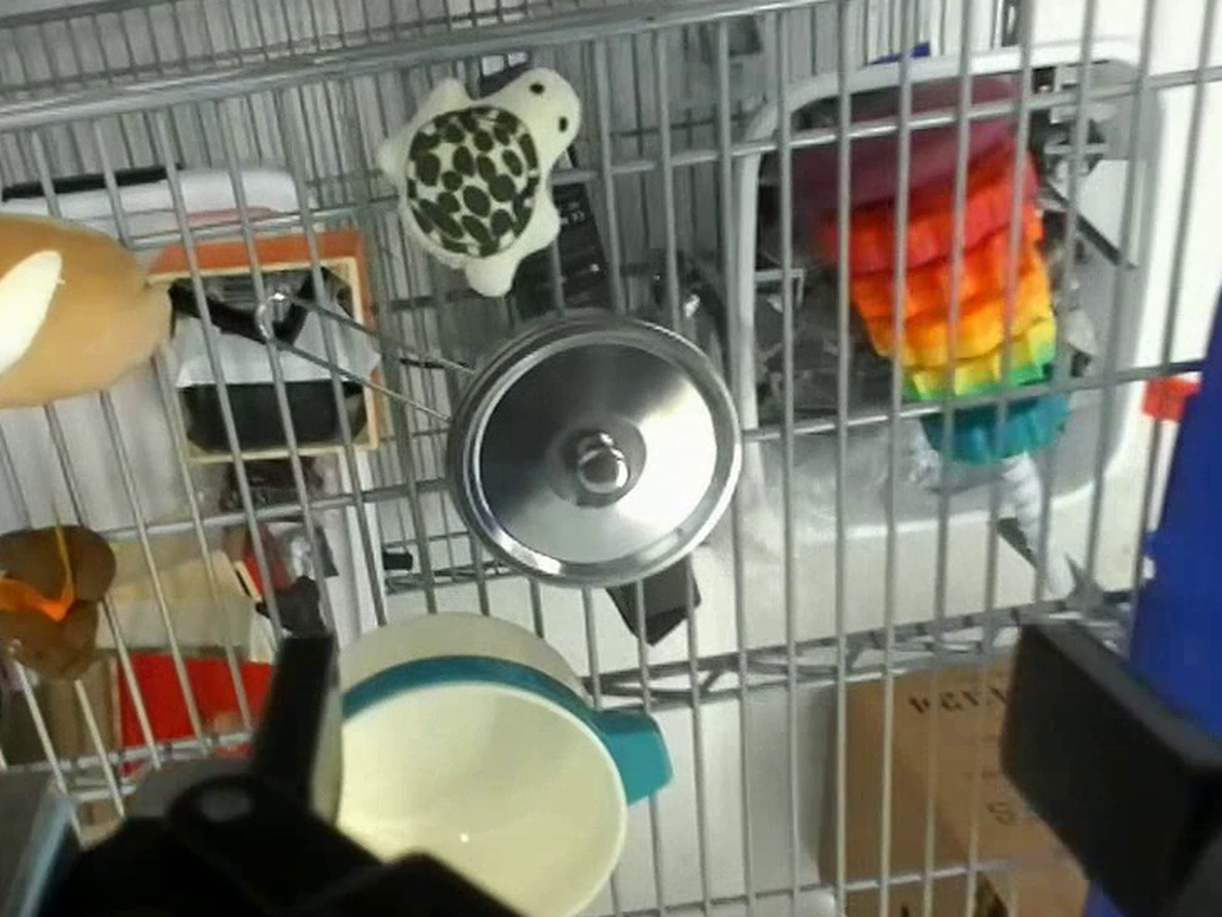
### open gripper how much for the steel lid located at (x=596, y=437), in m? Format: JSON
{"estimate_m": 0.095}

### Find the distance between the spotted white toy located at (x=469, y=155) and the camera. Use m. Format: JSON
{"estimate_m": 0.372}

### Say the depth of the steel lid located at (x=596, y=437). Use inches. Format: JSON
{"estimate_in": 16.1}

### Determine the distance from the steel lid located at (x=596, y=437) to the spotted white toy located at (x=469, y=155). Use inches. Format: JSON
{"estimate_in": 3.9}

